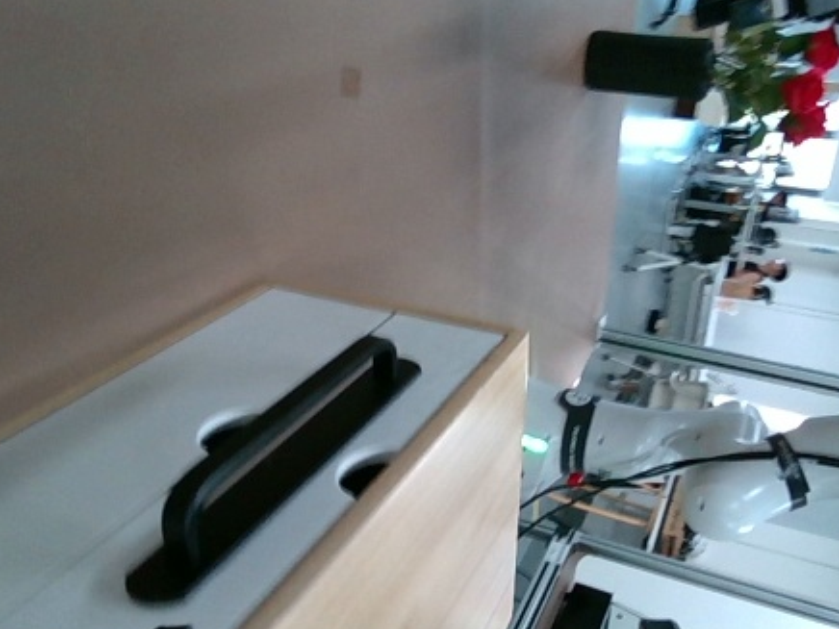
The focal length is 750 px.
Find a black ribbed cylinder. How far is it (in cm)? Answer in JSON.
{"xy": [647, 66], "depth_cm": 117.3}
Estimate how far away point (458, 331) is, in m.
0.479
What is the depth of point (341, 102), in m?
0.596
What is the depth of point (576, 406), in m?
1.082
